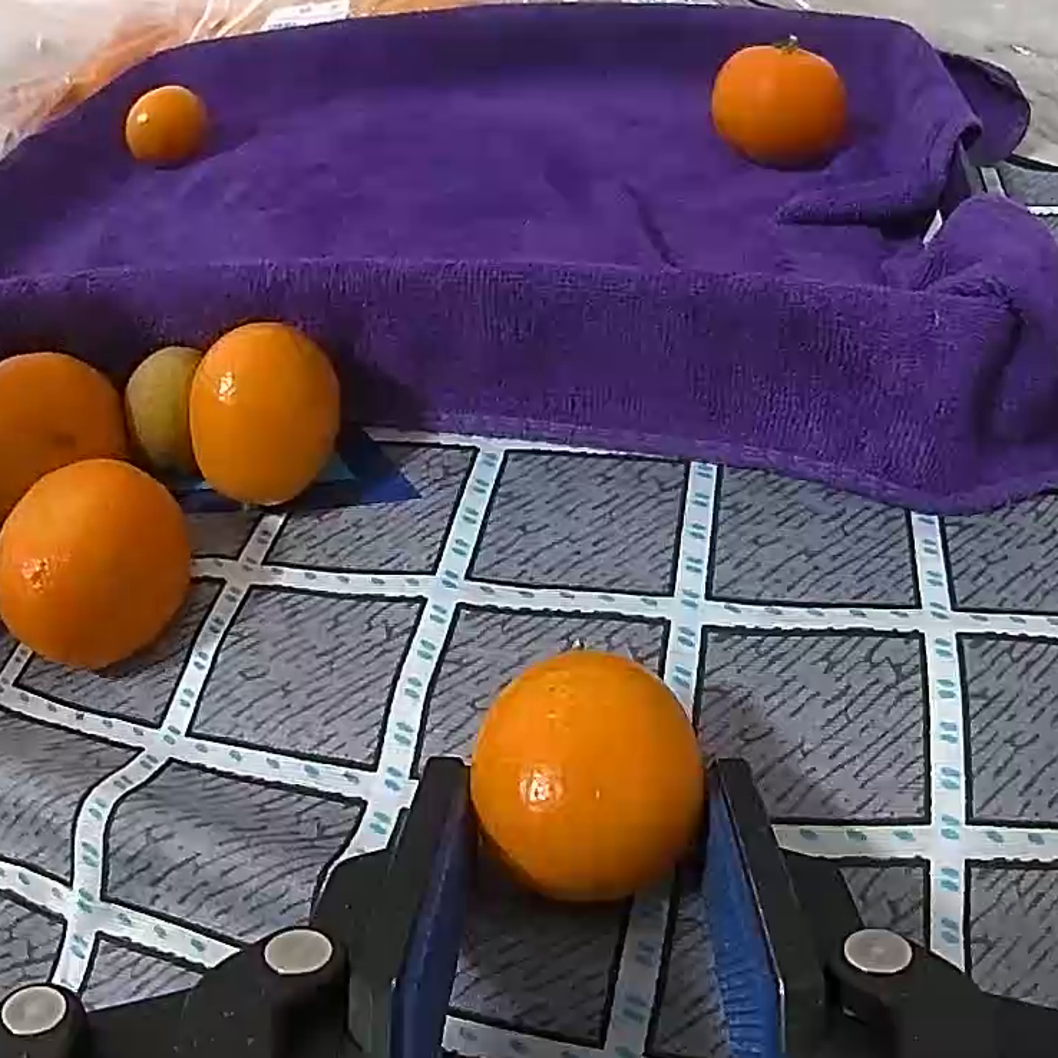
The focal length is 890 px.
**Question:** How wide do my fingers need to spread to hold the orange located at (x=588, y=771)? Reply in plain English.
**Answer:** Measured across, the orange located at (x=588, y=771) comes to 0.029 m.

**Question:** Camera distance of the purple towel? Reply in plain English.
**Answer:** In camera coordinates, the purple towel has a depth of 0.229 m.

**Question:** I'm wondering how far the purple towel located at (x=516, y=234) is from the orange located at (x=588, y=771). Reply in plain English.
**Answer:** The distance of the orange located at (x=588, y=771) from the purple towel located at (x=516, y=234) is about 0.171 m.

